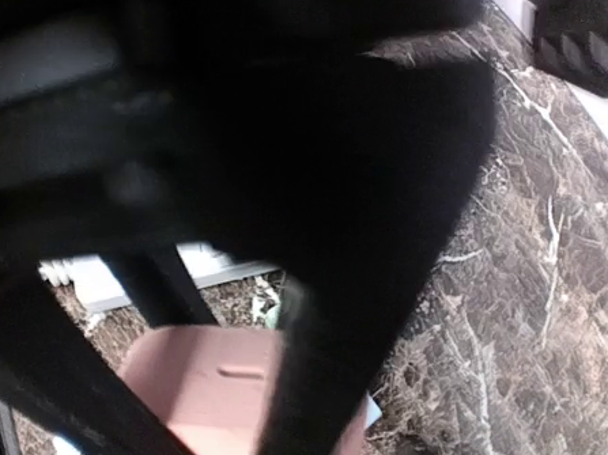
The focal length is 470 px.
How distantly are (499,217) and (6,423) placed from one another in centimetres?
46.1

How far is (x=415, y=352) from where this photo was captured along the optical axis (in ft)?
1.156

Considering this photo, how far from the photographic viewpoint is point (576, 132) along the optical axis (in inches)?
20.36

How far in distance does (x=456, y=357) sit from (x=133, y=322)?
254 mm

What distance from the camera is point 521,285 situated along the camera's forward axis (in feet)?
1.304

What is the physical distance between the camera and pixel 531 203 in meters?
0.446

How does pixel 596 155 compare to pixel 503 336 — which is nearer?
pixel 503 336

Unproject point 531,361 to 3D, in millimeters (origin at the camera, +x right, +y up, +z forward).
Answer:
(199, -117, 363)

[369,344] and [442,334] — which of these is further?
[442,334]

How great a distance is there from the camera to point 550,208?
1.469ft

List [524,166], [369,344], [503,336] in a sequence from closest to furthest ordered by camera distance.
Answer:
[369,344], [503,336], [524,166]

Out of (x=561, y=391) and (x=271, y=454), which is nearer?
(x=271, y=454)

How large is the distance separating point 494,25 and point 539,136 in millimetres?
209

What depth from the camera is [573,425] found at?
0.341 meters

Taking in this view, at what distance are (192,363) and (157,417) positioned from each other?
0.058 feet

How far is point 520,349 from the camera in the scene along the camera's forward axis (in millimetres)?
368

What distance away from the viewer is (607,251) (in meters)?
0.437

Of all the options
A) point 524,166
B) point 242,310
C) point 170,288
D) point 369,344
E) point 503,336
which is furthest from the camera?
point 524,166

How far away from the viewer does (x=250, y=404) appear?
72 mm

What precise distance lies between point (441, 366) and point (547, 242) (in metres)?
0.181

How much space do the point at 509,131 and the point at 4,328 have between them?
0.536 metres

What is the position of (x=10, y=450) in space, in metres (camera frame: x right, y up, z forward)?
(-0.207, -0.162, 0.261)

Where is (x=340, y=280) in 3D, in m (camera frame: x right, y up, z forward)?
(0.003, -0.004, 0.038)
